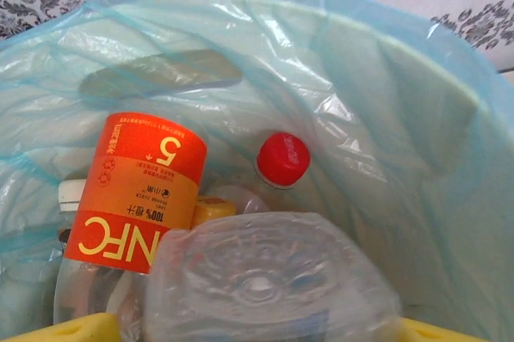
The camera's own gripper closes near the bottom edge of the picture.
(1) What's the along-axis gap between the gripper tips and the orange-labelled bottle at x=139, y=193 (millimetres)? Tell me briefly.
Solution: 73mm forward.
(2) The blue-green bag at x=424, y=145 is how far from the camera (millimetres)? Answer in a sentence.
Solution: That's 136mm.
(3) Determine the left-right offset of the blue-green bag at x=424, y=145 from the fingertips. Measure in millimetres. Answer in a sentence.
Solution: I'd say 71mm right.
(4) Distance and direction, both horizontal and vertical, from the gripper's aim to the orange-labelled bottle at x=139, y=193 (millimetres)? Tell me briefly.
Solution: Approximately 50mm left and 10mm up.
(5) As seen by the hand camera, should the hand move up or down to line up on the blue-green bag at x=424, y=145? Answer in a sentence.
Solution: That's a move up.
